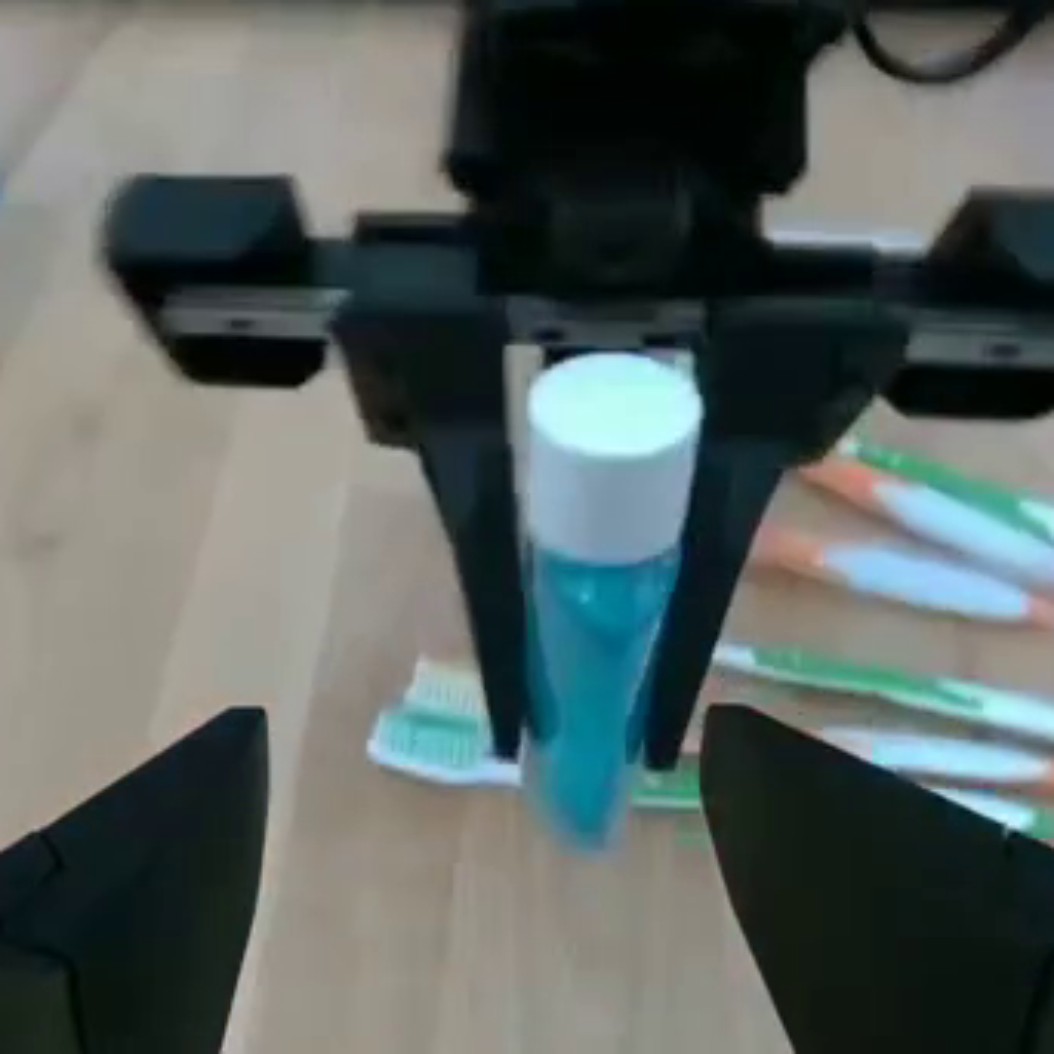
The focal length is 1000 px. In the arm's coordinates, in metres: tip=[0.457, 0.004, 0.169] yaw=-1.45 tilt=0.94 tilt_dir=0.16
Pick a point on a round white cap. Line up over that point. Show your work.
Round white cap: at (614, 405)
Where the gripper would land: (468, 1015)
Gap right in the picture ≈ 0.019 m
Gap up in the picture ≈ 0.043 m
Picture right, in the arm's axes = (cos(yaw), sin(yaw)) = (cos(-1.45), sin(-1.45)) = (0.121, -0.993)
Picture up, in the arm's axes = (-sin(yaw), cos(yaw)) = (0.993, 0.121)
Move = gap right * picture right + gap up * picture up = 0.019 * (0.121, -0.993) + 0.043 * (0.993, 0.121) = (0.045, -0.014) m
Goal = tip + move = (0.457, 0.004) + (0.045, -0.014) = (0.502, -0.010) m
Length of the move = sqrt(0.045^2 + (-0.014)^2) = 0.047 m
Lined up before the move (within 0.02 m)? 0.047 >= 0.02, so no
